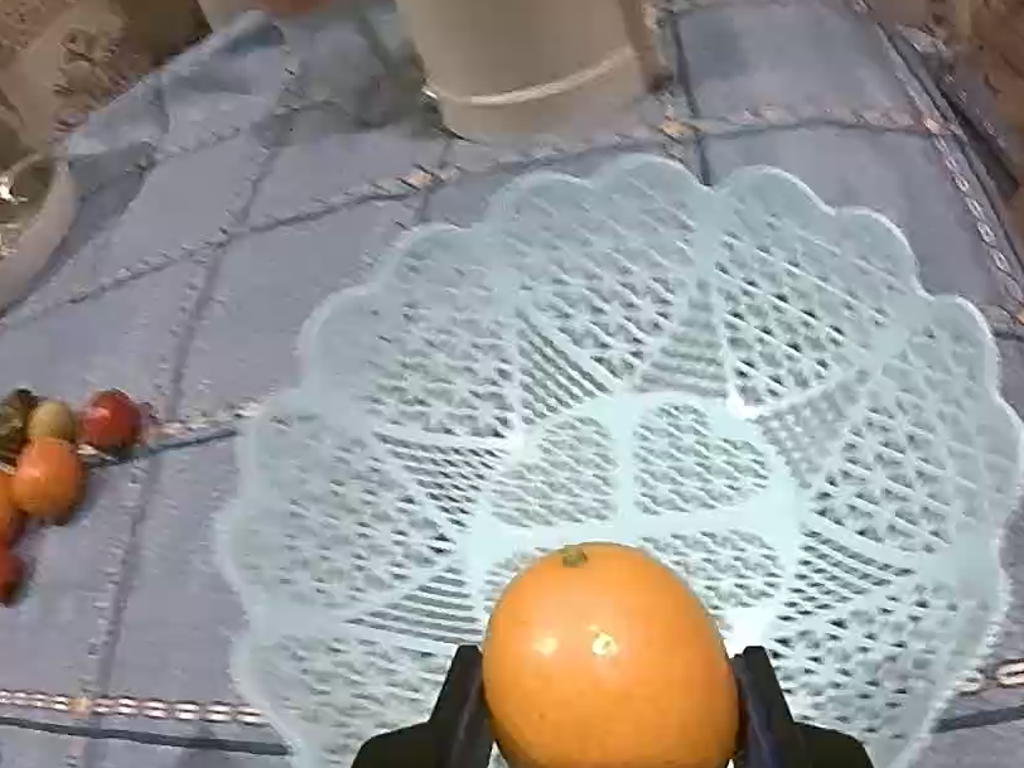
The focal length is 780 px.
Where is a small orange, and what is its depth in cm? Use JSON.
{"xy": [609, 676], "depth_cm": 9.9}
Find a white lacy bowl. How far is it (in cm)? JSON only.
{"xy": [728, 381], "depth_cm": 25.5}
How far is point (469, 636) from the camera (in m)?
0.230
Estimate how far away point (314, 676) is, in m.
0.196
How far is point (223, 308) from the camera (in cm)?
34.6
